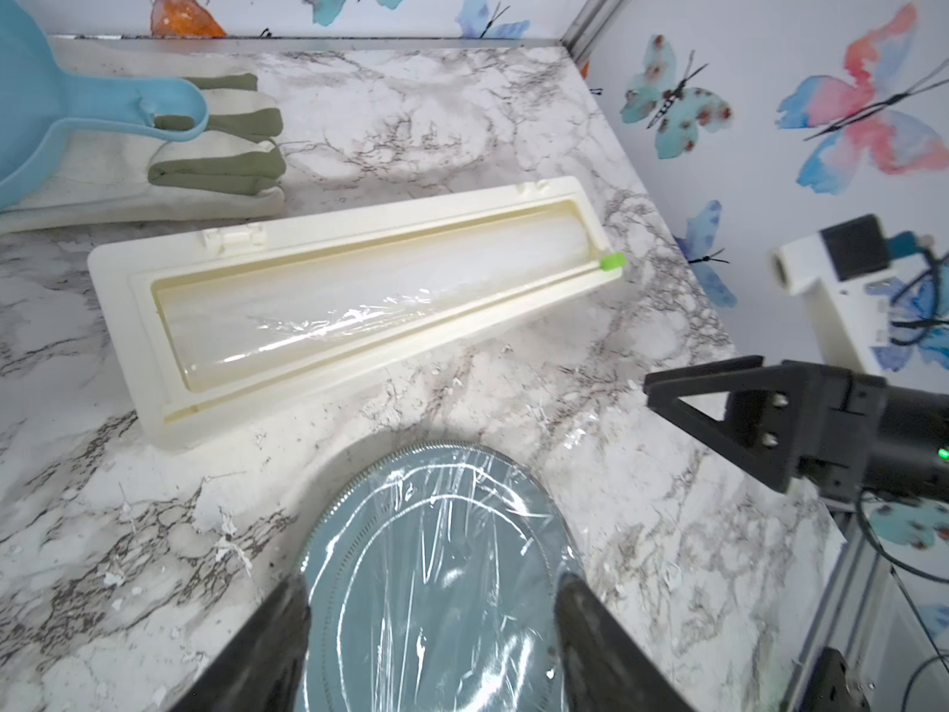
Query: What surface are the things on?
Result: They are on a white surface with a dark marble pattern.
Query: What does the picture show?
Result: A marble-patterned surface holds a plastic wrap dispenser, a round item covered in clear film, and a blue-handled item on a striped cloth, with another robot gripper at the right and butterfly-patterned walls behind.
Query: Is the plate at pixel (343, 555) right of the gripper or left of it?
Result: left
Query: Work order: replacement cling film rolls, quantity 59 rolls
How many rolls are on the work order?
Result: The work order lists 59 rolls.
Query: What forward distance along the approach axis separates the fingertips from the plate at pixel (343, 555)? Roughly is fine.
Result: roughly 0.11 meters
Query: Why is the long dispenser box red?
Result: The long dispenser box isn't red; it is cream-white.
